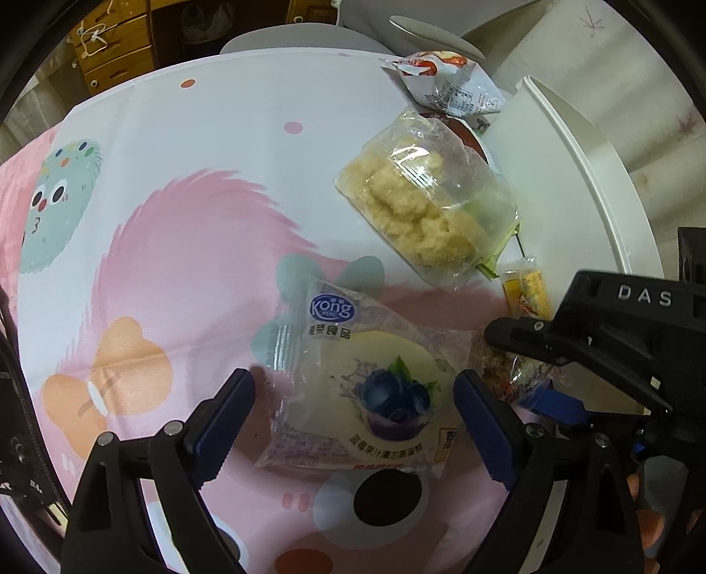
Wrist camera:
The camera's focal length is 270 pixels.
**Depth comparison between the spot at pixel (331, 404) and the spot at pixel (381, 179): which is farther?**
spot at pixel (381, 179)

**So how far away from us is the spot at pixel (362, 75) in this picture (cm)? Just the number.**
18.6

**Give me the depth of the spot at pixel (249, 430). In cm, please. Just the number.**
11.4

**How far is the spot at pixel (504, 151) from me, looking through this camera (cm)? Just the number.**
17.0

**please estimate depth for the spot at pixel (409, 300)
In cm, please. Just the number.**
15.0

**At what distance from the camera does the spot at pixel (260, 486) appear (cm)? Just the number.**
10.8

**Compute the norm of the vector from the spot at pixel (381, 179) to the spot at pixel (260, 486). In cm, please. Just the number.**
16.6

